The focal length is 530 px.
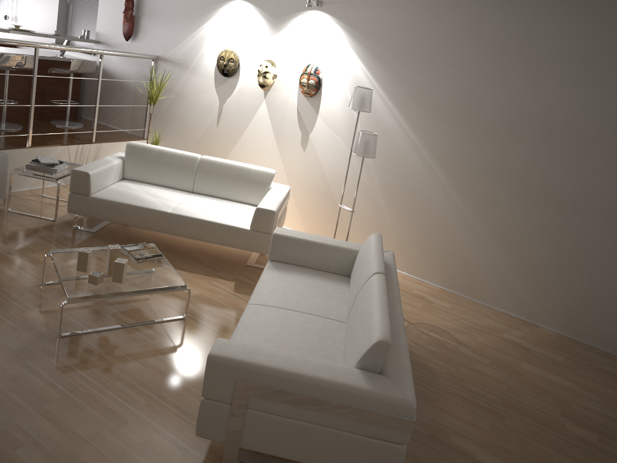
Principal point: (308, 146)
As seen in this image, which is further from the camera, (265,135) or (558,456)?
(265,135)

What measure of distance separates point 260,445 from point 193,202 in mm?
2691

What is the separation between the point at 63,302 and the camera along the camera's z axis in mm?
3074

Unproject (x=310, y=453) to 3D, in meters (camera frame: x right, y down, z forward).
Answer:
(0.01, 1.29, 2.23)

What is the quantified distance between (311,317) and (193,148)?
362 centimetres

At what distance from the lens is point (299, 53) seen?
5430mm

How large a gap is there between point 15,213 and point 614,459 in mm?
4851

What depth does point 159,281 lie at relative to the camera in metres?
3.47

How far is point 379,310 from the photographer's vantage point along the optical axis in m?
2.55

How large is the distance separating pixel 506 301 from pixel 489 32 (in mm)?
2297

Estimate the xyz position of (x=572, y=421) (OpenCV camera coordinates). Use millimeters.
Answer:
(1595, 1658, 3186)

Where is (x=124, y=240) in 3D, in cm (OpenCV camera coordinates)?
(-161, 81, 461)

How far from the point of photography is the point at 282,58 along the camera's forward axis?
18.2 feet

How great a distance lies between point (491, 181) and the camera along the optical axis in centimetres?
454

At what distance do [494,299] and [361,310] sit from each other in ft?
7.68

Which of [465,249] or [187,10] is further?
[187,10]

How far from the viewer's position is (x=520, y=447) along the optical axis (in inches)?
113

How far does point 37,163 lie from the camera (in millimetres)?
4778

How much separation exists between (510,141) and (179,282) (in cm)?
288

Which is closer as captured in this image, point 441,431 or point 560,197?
point 441,431

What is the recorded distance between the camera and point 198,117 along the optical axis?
6.18 m

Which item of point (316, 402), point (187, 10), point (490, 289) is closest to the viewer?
point (316, 402)

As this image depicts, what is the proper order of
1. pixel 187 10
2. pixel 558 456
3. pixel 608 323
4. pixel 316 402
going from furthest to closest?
1. pixel 187 10
2. pixel 608 323
3. pixel 558 456
4. pixel 316 402
